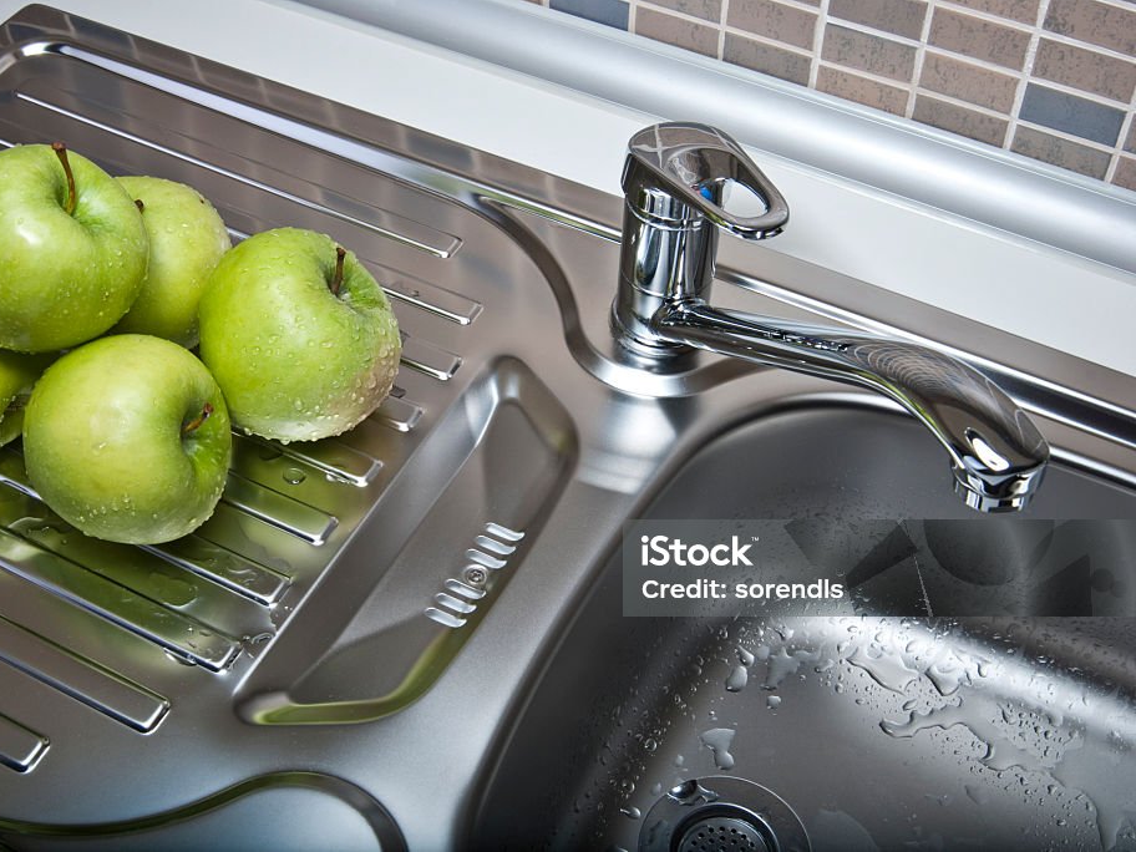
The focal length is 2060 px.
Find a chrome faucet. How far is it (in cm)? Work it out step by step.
Pixel: (690, 321)
Endpoints: (624, 196), (1034, 486)
Span in the image = √((1034 − 624)² + (486 − 196)²) = 502 px
Real span ≈ 20.6 cm
Depth = focal length × real span ÷ span in the image = 2060 × 20.6 ÷ 502 = 84.5 cm
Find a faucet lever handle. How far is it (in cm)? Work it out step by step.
Pixel: (703, 175)
Endpoints: (632, 140), (786, 217)
Span in the image = √((786 − 632)² + (217 − 140)²) = 172 px
Real span ≈ 7.1 cm
Depth = focal length × real span ÷ span in the image = 2060 × 7.1 ÷ 172 = 85.0 cm
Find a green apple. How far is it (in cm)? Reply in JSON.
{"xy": [39, 249], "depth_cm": 78.1}
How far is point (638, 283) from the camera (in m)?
0.899
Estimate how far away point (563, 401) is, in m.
0.914
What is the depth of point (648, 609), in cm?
89.9
